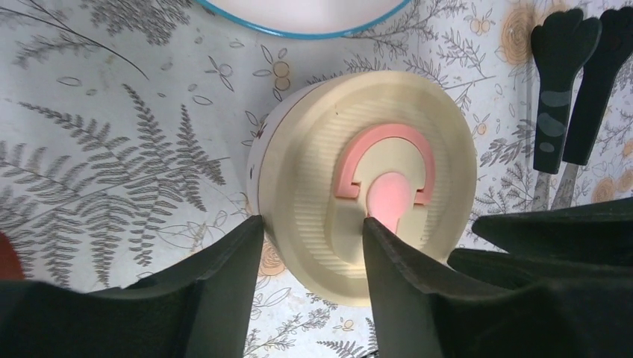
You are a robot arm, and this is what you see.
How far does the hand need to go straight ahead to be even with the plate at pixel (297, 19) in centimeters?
9.2 cm
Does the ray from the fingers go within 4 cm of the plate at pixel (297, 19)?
nope
